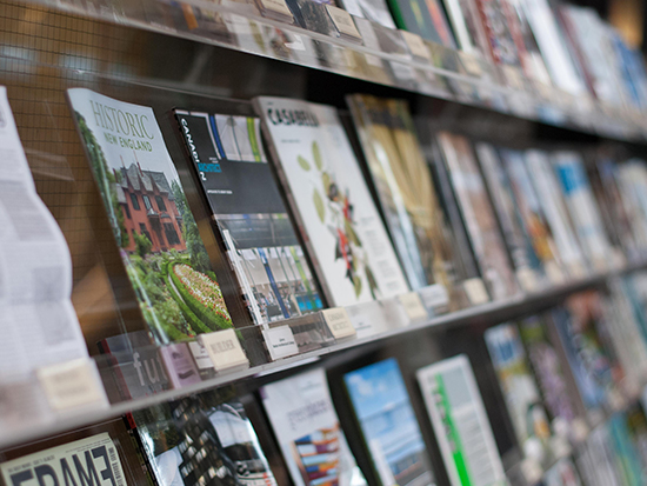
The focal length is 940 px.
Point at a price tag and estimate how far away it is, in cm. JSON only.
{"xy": [72, 385], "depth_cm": 76.2}
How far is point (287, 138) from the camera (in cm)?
122.8
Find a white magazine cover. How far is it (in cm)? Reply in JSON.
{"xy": [332, 202], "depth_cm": 124.5}
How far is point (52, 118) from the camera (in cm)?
100.4
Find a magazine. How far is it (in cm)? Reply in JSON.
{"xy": [149, 218], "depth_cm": 98.4}
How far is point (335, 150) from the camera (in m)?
1.316
